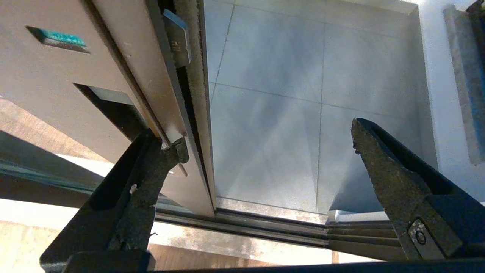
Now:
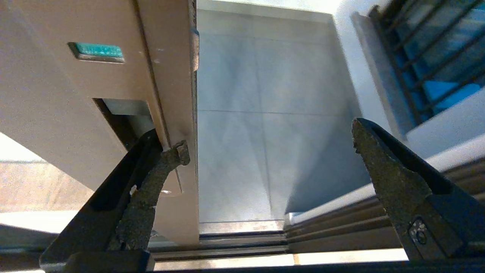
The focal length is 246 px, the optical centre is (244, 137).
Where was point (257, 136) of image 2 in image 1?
[313, 127]
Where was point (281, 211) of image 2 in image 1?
[326, 206]
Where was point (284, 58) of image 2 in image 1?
[354, 48]
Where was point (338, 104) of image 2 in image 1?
[406, 107]
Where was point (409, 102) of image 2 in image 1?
out of view
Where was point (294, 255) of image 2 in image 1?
[333, 252]
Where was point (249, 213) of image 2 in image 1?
[294, 201]
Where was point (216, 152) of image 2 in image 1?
[270, 136]
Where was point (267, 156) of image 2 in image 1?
[320, 149]
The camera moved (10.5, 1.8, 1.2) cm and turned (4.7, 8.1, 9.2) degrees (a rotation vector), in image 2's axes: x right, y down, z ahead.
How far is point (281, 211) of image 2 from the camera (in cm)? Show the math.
In image 1: (326, 206)
Lens distortion: small
Corrected for the turn = (326, 206) rotated by (-4.7, -8.1, -9.2) degrees = (302, 214)
Parallax in x = 302 - 281 = 21 px
Pixels from centre = 302 - 244 = 58 px
Depth = (focal length * move right - pixels from centre * move ahead) / parallax = (246 * 10.5 - 58 * 1.2) / 21 = (2583 - 69.6) / 21 = 2513.4 / 21 = 119.7 cm
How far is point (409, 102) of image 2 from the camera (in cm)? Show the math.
In image 1: out of view, so can't triangulate
Depth by eye ~ 114.5 cm
